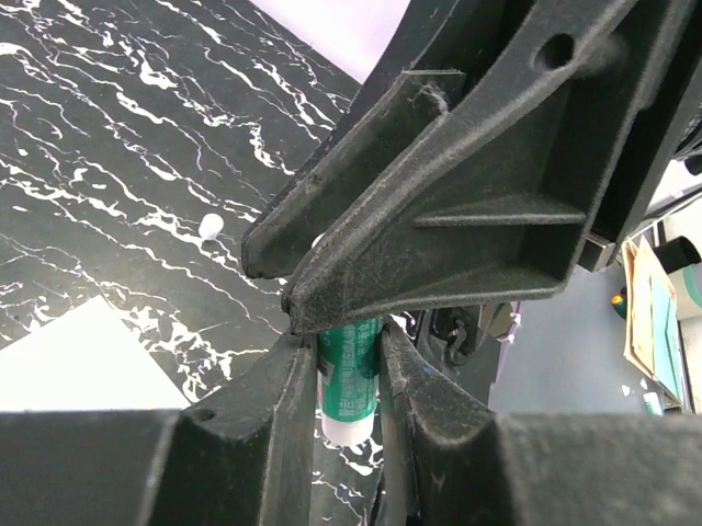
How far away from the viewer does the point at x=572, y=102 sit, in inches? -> 4.5 in
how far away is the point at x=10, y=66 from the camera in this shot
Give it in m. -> 0.462 m
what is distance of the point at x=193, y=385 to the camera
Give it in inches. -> 16.6 in
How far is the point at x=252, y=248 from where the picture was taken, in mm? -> 122 mm
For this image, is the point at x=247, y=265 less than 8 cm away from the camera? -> no
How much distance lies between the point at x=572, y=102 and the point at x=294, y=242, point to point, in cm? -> 7.8 cm
